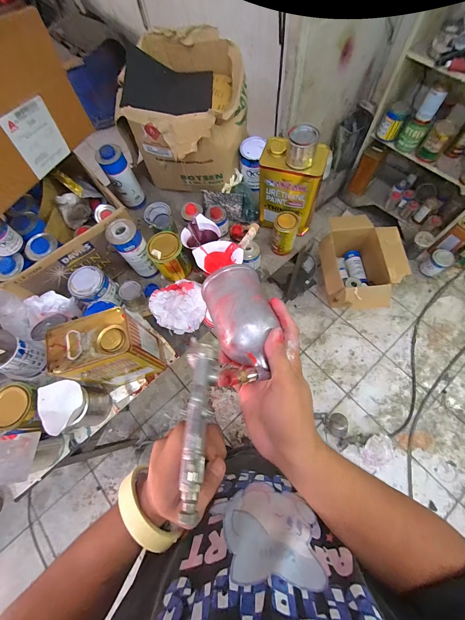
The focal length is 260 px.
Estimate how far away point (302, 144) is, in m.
0.607
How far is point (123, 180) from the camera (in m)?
0.859
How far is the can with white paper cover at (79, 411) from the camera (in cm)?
64.7
